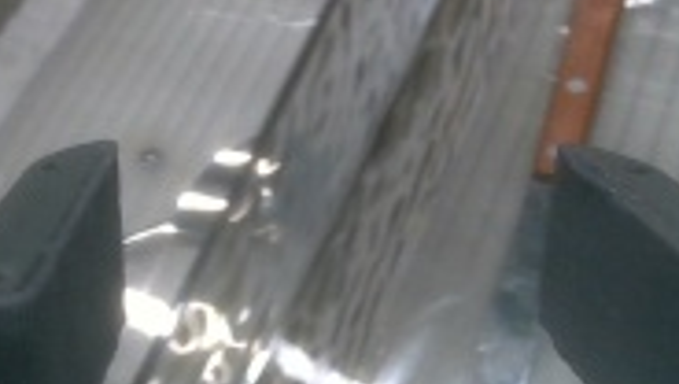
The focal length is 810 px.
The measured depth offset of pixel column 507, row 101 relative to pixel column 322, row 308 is 10 cm.
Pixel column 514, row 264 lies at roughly 26 cm from the camera.
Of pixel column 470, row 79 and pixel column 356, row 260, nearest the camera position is pixel column 356, row 260.
